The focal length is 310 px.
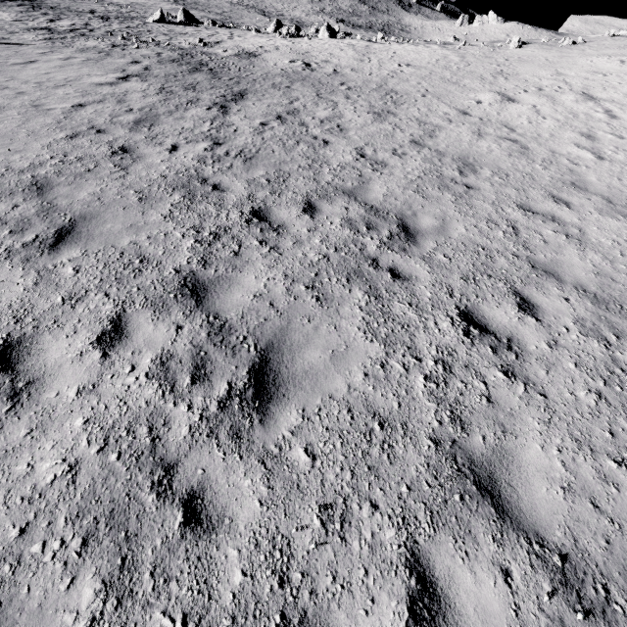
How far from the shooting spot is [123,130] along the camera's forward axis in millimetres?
8078

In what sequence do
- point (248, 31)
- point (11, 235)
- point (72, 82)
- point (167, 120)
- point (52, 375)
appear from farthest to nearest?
point (248, 31)
point (72, 82)
point (167, 120)
point (11, 235)
point (52, 375)

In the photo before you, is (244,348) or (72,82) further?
(72,82)

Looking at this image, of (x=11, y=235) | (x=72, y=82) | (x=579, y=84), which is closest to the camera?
(x=11, y=235)

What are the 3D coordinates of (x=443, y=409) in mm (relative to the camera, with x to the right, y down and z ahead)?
(1499, 1103, 3621)

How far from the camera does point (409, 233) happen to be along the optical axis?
593cm

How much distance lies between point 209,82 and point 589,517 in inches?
635

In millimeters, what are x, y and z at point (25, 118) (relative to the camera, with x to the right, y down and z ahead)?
(-7309, -4968, 7969)

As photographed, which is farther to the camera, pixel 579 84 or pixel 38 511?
pixel 579 84

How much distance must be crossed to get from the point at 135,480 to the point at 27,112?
34.5ft

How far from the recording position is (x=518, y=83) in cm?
1413

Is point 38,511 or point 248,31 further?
point 248,31

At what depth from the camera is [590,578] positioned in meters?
2.69

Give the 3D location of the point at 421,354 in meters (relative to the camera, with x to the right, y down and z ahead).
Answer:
(1.42, 0.53, 4.11)

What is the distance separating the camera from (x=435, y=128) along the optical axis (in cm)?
1032

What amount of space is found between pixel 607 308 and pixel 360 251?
397 centimetres

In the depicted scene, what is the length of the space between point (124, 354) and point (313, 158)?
6.66 meters

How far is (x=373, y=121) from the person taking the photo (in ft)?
34.4

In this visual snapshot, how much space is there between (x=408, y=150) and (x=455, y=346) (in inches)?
271

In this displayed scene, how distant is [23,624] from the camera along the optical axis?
2.20 metres

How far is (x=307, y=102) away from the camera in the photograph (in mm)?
11688

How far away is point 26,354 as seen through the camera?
11.6ft

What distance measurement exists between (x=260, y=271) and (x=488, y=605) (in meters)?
4.39
